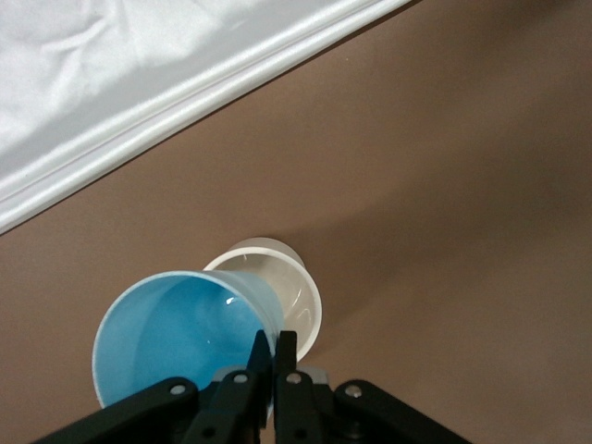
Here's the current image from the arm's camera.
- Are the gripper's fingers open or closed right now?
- Nearly closed
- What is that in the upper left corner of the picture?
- It is a shiny white cloth with a hemmed edge.
- Which object, the cup @ (171, 338) or the spot at pixel (6, 161), has more distance to the camera?
- Depth comparison of the cup @ (171, 338) and the spot at pixel (6, 161): the farther is the spot at pixel (6, 161).
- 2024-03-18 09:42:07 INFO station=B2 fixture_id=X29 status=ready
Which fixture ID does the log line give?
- X29
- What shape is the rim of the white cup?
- Round
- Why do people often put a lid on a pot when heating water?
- A lid keeps heat and steam in, so the water boils sooner.
